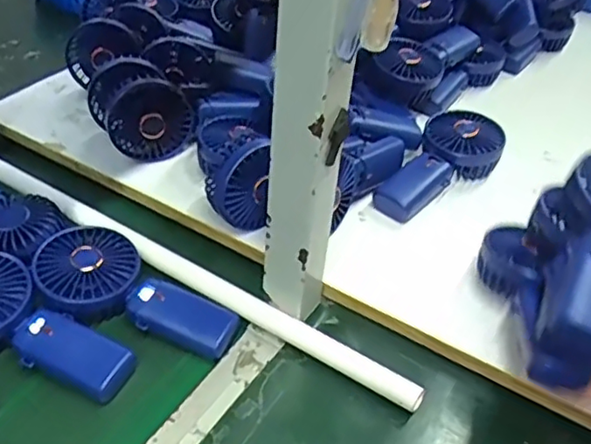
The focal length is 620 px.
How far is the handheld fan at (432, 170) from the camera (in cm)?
67.9
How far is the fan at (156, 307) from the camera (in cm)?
54.4
